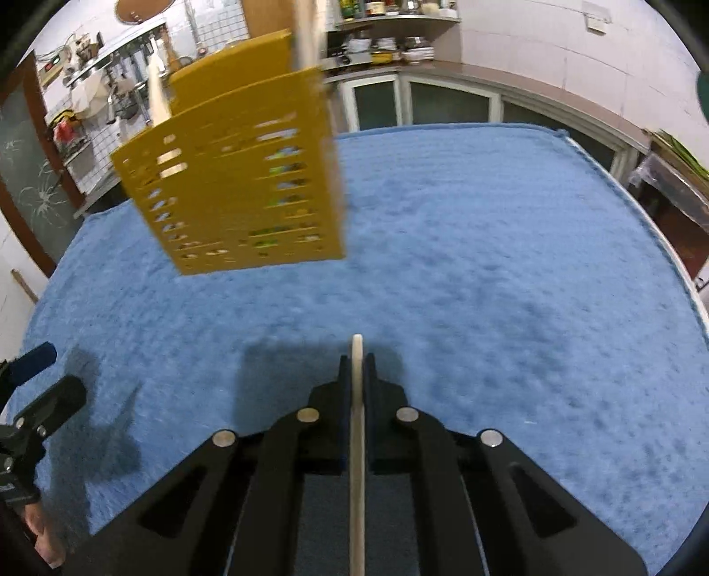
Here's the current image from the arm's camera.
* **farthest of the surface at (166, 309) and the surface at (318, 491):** The surface at (166, 309).
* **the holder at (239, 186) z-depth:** 14.8 cm.
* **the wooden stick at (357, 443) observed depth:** 9.9 cm.
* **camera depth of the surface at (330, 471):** 6.2 cm.
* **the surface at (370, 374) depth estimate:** 10.1 cm.
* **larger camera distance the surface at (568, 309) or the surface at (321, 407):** The surface at (568, 309).
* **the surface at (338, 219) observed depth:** 17.5 cm.
